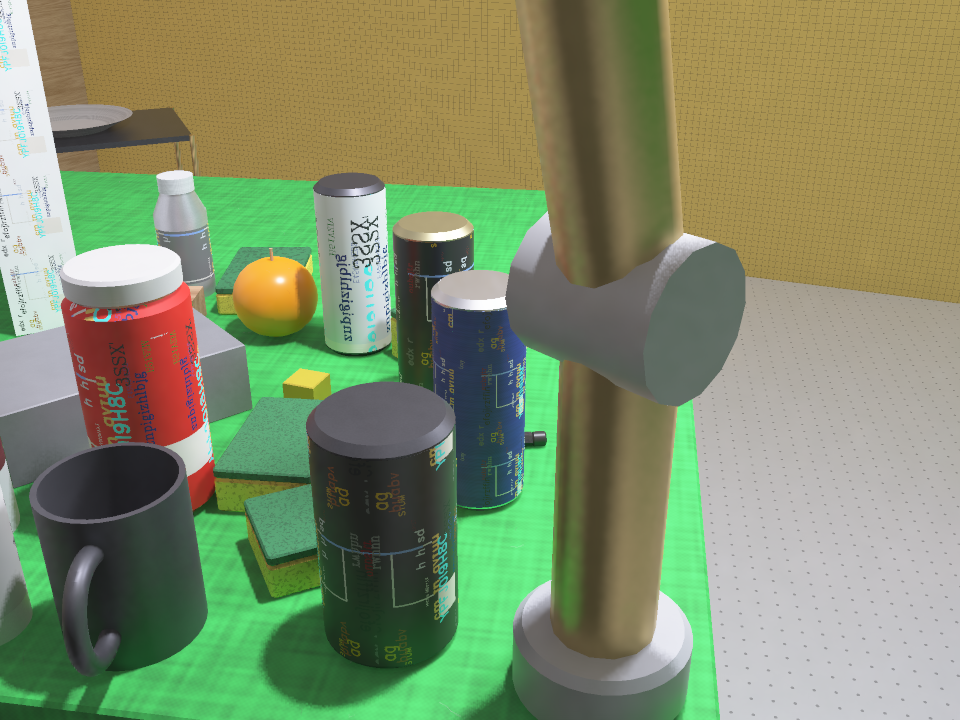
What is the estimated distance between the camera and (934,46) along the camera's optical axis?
9.685 feet

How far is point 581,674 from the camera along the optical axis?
0.407 metres

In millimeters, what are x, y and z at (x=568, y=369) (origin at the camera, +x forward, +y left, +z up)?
(370, -34, -4)

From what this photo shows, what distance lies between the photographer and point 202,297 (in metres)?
0.824

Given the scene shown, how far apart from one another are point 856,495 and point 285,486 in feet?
6.363

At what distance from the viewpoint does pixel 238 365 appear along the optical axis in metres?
0.666

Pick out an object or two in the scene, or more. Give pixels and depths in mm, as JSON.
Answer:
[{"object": "can", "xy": [385, 521], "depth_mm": 417}, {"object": "mug", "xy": [121, 555], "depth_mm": 431}]

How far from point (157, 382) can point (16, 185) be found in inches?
12.95

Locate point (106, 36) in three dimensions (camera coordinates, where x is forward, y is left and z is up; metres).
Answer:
(4.042, 1.547, 1.340)

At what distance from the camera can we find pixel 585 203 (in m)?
0.321

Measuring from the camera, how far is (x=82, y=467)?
475 millimetres

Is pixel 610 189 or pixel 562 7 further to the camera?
pixel 610 189

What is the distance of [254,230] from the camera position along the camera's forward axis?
1.039m

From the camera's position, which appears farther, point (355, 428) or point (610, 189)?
point (355, 428)

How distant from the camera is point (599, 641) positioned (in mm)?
412

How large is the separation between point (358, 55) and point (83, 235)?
282.2cm

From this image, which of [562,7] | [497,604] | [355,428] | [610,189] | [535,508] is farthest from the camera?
[535,508]

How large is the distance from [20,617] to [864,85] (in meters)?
3.119
